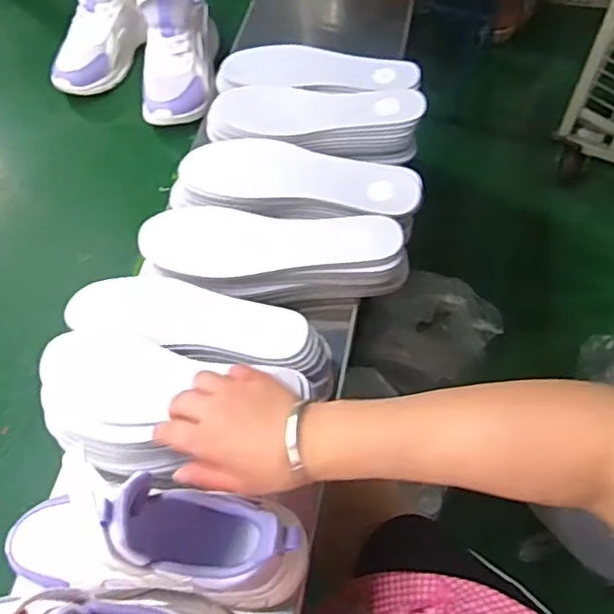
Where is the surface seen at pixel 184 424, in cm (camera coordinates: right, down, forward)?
(-8.2, 7.9, 40.3)

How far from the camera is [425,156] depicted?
1528 mm

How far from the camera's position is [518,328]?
5.082 feet

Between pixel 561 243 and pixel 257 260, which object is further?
pixel 561 243

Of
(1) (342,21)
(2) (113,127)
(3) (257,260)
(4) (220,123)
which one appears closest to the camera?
(3) (257,260)

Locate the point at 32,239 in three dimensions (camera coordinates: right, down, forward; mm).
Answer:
(-326, -80, 714)

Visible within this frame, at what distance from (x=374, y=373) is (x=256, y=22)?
69.8 cm

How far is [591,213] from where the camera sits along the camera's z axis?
5.584 ft

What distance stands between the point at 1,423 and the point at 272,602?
12.93 inches

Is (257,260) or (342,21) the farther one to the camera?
(342,21)

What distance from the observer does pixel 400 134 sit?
679 millimetres

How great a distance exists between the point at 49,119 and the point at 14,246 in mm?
210

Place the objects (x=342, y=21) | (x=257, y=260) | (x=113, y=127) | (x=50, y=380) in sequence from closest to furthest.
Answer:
(x=50, y=380) < (x=257, y=260) < (x=113, y=127) < (x=342, y=21)

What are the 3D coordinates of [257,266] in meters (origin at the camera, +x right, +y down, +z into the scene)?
(-0.046, -0.038, 0.562)

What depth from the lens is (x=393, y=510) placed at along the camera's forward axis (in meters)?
0.665

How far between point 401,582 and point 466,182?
1.139m

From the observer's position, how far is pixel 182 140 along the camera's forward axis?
0.771 meters

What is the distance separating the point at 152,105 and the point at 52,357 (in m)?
0.405

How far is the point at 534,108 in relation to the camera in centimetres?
189.5

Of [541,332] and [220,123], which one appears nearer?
[220,123]

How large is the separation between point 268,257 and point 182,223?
10.0 cm

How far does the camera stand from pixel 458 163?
1494 mm

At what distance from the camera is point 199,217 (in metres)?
0.601
